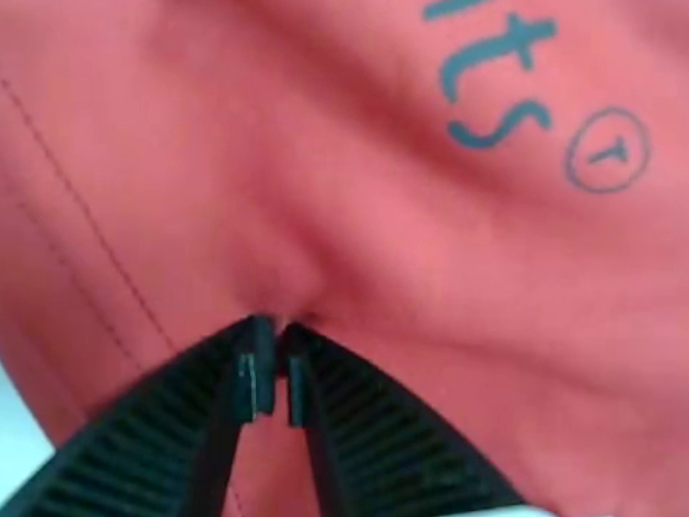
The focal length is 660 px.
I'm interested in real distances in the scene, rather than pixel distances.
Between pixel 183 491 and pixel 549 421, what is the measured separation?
9.3 cm

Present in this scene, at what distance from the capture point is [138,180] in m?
0.116

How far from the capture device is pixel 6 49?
0.108m

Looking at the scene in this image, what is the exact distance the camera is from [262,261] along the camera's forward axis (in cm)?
12.8

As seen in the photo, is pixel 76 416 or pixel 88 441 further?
pixel 76 416

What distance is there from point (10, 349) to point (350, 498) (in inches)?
3.00

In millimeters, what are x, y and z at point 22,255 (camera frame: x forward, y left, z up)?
(117, 58, 1)

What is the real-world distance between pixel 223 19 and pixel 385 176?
4.1 cm

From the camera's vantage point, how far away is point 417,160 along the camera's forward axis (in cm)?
12.6

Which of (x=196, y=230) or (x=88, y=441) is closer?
(x=88, y=441)

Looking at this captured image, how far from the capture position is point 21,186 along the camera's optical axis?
0.370ft

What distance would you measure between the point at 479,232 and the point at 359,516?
0.067 metres

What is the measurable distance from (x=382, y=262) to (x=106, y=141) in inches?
2.19

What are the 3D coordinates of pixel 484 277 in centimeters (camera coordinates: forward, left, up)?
(13.5, -2.8, -0.4)

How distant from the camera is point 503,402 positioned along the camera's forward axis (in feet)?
0.483

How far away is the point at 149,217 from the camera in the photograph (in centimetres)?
11.8

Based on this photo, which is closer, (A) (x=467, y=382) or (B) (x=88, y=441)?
(B) (x=88, y=441)

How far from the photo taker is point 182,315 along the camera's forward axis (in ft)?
0.402

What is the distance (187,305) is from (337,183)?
3.6 centimetres

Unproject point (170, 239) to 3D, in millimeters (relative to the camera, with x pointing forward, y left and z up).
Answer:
(120, 32, 4)

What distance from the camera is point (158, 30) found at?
0.112 metres
